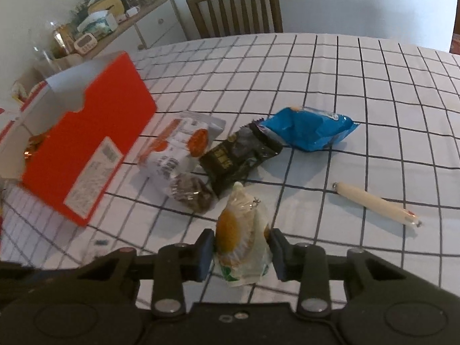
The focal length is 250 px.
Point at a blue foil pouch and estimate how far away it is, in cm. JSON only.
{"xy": [309, 129], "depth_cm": 20.9}
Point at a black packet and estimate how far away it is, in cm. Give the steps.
Position in the image: (227, 163)
Opposite edges: (208, 177), (267, 135)
Apparent size = sqrt((267 - 208)^2 + (177 - 135)^2) = 72 px
Actual size ≈ 6.7 cm
Distance = focal length * actual size / apparent size = 250 * 6.7 / 72 = 23.3 cm
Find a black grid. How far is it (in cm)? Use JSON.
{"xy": [432, 145], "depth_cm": 20.8}
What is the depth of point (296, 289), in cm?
16.9
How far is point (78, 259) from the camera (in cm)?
22.7
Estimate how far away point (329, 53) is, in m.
0.338
